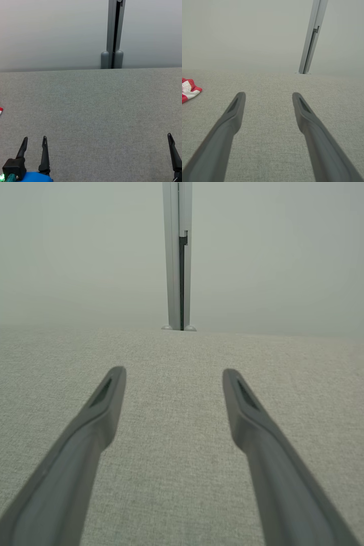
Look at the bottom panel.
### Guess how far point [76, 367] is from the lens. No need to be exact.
32 cm

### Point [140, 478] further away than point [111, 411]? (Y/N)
Y

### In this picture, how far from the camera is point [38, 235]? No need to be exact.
67 cm

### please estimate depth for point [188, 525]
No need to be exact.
17 cm

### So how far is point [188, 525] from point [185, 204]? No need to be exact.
64 cm

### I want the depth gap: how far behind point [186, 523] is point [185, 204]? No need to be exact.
41 cm

